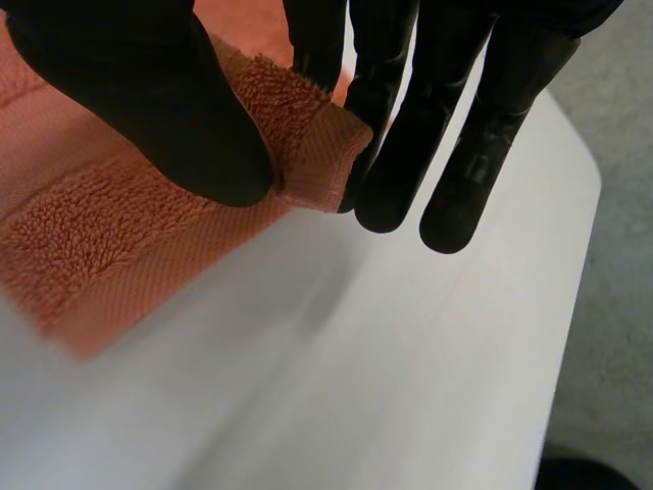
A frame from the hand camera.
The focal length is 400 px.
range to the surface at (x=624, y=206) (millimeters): 583
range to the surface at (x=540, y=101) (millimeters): 516
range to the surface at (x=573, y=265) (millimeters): 414
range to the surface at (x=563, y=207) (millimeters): 454
